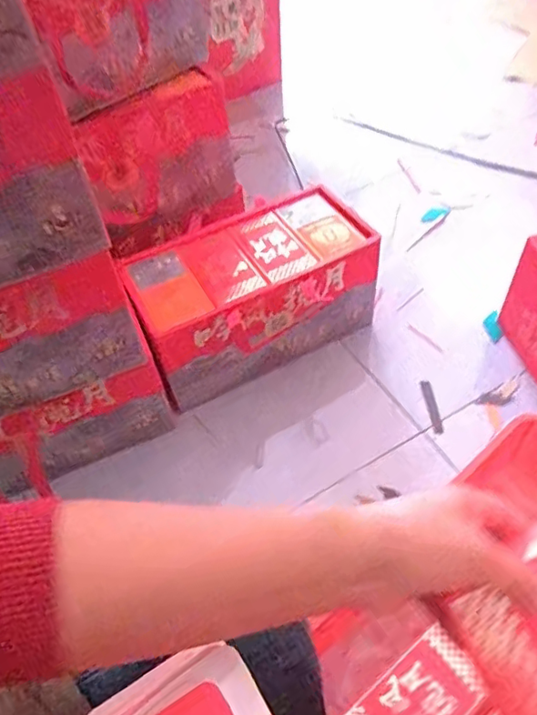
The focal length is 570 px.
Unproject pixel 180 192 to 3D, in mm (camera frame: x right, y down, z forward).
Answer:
(-176, -331, 1132)

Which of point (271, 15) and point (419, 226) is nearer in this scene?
point (419, 226)

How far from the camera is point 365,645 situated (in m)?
0.733

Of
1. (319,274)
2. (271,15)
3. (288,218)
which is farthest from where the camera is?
(271,15)

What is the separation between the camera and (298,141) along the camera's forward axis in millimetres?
1671

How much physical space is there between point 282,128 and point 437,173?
50.0cm

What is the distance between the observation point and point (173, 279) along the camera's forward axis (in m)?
0.985

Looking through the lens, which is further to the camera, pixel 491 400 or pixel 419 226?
pixel 419 226

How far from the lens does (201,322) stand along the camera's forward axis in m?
0.886

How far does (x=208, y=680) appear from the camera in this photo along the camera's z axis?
1.011 ft

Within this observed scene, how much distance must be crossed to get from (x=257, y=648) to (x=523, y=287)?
84.1 centimetres

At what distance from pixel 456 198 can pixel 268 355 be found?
68.6cm

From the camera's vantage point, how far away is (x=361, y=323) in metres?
1.086

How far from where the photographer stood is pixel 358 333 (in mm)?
1082

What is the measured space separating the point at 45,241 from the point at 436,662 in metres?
0.660

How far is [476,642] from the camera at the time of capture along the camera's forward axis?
30.5cm

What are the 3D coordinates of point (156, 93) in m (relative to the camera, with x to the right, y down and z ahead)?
(-0.200, -0.470, 1.005)

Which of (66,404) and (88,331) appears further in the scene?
(66,404)

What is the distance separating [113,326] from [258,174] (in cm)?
105.0

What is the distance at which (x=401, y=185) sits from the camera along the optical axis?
143.9 centimetres

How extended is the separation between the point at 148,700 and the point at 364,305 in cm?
84.0

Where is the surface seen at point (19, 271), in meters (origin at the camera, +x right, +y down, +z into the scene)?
(-0.272, -0.094, 0.619)

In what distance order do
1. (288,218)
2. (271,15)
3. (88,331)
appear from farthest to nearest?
(271,15) → (288,218) → (88,331)
